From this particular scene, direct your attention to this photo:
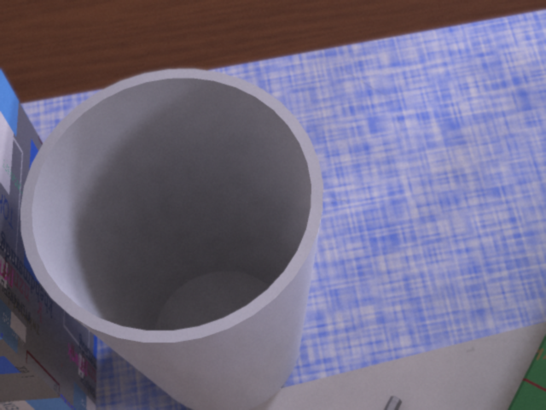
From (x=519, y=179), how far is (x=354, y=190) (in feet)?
0.201

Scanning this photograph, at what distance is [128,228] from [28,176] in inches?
2.31

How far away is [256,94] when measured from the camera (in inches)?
10.51

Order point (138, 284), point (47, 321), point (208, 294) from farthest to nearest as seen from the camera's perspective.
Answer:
point (208, 294) → point (138, 284) → point (47, 321)

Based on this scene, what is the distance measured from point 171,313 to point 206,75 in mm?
114

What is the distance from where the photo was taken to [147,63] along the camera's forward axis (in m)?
1.314

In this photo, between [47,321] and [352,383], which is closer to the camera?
[47,321]

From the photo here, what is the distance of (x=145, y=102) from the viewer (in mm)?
278

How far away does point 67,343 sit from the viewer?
0.319 metres

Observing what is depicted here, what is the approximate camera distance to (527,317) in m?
0.352

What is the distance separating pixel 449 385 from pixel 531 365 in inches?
1.76

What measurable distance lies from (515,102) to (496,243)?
6.1 centimetres

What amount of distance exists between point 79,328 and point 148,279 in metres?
0.028

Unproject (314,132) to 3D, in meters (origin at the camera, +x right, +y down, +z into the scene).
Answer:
(0.016, -0.028, 0.391)

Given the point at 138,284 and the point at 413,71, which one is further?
the point at 413,71

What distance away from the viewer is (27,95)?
1307 mm

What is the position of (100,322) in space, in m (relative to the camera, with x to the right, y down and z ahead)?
(-0.041, 0.028, 0.242)

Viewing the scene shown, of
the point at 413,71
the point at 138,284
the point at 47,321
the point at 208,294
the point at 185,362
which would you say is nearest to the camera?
the point at 185,362

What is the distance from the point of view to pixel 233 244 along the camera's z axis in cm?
34.5

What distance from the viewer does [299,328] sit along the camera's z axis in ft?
0.996

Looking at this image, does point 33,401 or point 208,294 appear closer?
point 33,401

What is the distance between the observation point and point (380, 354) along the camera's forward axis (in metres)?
0.350

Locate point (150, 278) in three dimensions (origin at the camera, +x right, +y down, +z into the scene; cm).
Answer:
(-4.1, 2.5, 34.1)
